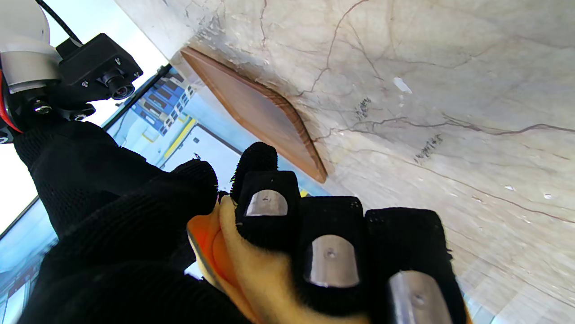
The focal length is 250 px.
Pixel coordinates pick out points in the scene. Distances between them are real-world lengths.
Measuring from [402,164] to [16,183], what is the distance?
1.31 metres

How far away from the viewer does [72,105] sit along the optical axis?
0.603 ft

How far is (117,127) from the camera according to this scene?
95.7 cm

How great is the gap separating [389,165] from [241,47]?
19.8 centimetres

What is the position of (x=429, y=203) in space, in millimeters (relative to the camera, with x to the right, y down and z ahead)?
(140, 31, 231)

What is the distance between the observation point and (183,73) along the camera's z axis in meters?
0.77

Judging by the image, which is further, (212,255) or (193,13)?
(193,13)

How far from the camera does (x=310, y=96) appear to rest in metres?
0.24

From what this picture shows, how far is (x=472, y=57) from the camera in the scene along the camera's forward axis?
0.10m

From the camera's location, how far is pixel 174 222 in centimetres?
7.3

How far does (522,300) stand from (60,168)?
1.354 ft

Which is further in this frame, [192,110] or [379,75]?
[192,110]

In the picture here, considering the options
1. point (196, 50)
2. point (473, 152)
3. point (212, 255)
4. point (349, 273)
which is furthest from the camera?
point (196, 50)

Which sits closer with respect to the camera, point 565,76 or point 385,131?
point 565,76

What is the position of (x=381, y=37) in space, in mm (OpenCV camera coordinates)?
(52, -68, 126)

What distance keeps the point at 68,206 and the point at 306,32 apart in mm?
185

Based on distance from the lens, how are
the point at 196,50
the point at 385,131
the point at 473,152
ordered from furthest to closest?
the point at 196,50 > the point at 385,131 > the point at 473,152

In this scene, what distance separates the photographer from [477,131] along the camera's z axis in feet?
0.42

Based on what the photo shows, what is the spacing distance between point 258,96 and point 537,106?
0.28 meters

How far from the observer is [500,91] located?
103 mm

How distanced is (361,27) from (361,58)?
0.071 feet

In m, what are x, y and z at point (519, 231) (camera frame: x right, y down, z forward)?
(0.164, 0.042, 0.166)

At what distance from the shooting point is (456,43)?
0.10 m
